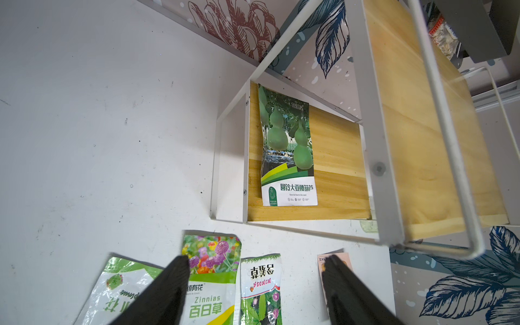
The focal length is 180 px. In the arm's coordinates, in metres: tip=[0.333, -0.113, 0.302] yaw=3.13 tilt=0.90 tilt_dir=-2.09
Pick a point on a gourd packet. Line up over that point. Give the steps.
Gourd packet: at (286, 151)
Going straight down, the gripper lands at: (173, 228)
Offset right in the picture: about 0.130 m
Offset up in the picture: about 0.113 m
Picture right, in the arm's axes = (cos(yaw), sin(yaw)) = (cos(3.13), sin(3.13)) = (-1.000, 0.012)
Picture up, in the arm's axes = (-sin(yaw), cos(yaw)) = (-0.012, -1.000)
Move = offset right * picture right + offset up * picture up = 0.130 * (-1.000, 0.012) + 0.113 * (-0.012, -1.000) = (-0.131, -0.111) m
New position = tip + move = (0.333, -0.113) + (-0.131, -0.111) = (0.202, -0.224) m
Distance to move = sqrt((-0.131)^2 + (-0.111)^2) = 0.172 m
Lined up to begin with (within 0.02 m)? 0.172 >= 0.02, so no
